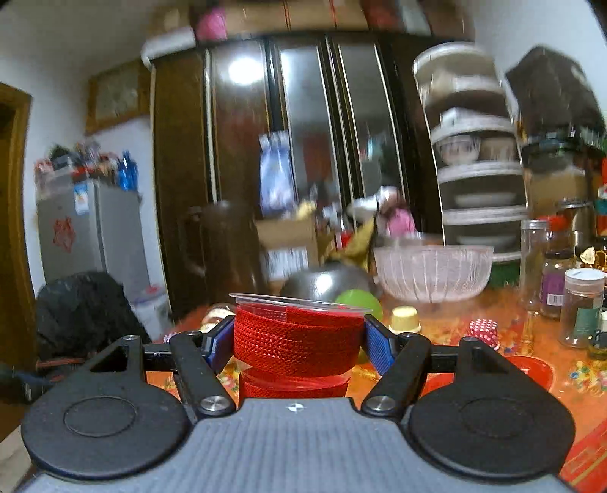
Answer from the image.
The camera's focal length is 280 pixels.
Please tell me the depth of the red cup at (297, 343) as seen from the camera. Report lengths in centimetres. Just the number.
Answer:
10.6
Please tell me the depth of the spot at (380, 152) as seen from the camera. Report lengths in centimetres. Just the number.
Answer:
124.8
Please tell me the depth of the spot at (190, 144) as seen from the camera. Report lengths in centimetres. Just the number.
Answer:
121.2
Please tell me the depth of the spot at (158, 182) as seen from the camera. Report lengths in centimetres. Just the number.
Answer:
122.8
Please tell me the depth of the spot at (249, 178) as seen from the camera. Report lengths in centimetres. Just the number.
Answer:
124.2
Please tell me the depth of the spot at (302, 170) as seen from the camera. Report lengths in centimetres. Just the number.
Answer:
123.5
